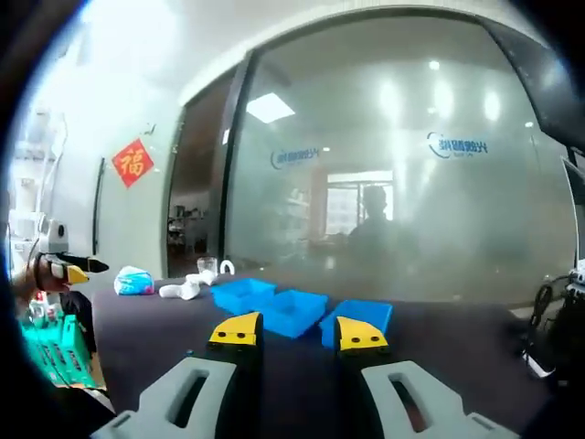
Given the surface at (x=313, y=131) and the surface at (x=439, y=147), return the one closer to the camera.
The surface at (x=439, y=147)
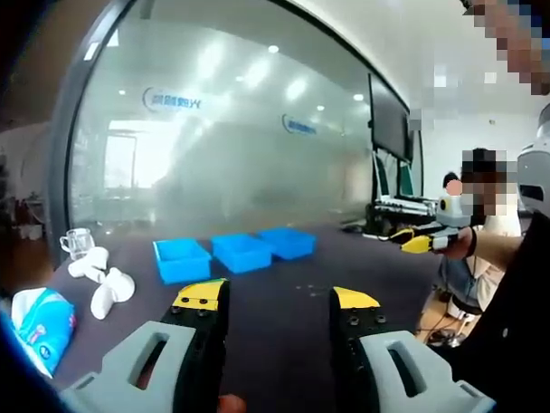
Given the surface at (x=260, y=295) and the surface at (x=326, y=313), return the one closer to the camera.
The surface at (x=326, y=313)
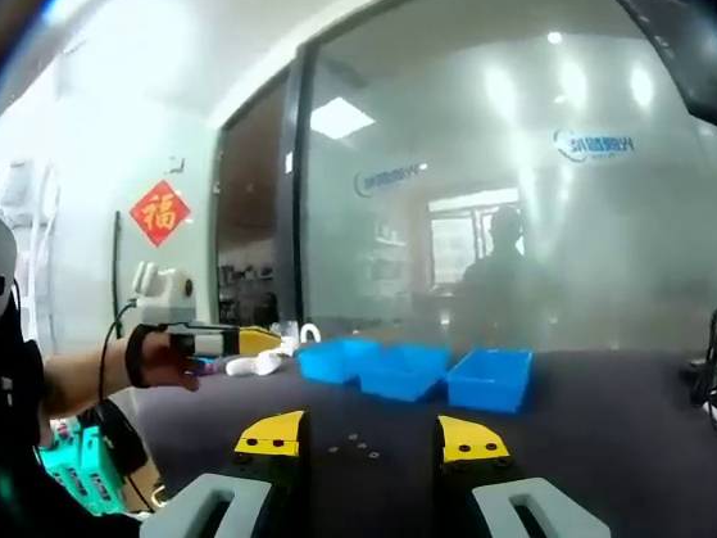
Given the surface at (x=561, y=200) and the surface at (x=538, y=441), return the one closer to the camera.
The surface at (x=538, y=441)
